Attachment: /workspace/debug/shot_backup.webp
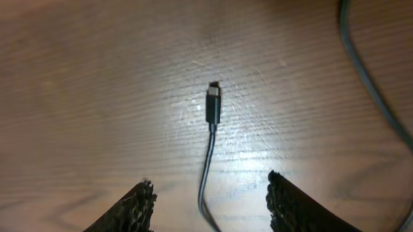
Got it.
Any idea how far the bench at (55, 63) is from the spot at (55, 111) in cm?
4.7 cm
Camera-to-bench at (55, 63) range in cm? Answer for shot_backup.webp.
17.5 cm
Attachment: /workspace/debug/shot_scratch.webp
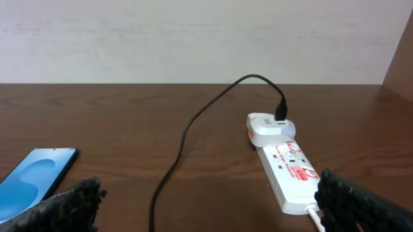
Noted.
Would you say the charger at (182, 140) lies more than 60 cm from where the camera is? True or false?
False
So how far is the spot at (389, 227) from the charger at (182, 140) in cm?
33.0 cm
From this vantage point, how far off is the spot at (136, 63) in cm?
57.1 cm
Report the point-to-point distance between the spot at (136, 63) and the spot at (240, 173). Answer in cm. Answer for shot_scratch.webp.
40.4 cm
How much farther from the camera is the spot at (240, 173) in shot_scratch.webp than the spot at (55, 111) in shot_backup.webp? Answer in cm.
13.1 cm
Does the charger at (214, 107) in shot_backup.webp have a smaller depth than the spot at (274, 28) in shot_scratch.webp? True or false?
True
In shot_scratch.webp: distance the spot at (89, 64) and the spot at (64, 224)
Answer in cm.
58.5 cm
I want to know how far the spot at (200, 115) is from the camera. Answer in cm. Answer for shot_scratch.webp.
46.7 cm
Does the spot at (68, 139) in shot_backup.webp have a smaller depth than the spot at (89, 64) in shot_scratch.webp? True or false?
True
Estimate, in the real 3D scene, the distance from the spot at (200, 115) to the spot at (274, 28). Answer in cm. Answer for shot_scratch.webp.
29.0 cm
